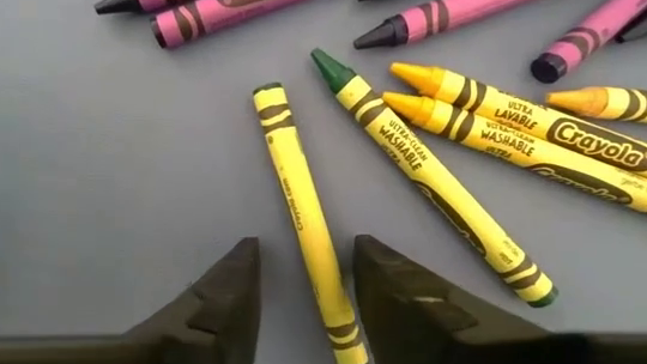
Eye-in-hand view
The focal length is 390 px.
The left/right gap between the gripper fingers and the purple crayon @ x=570, y=50 measures 3 inches to the right.
Taken left-right from the claw, the yellow crayon @ x=605, y=103 is located 3 inches to the right.
Viewed through the wrist-mounted camera, the purple crayon @ x=570, y=50 is displaced vertically from the gripper's boresight by 2 inches up.
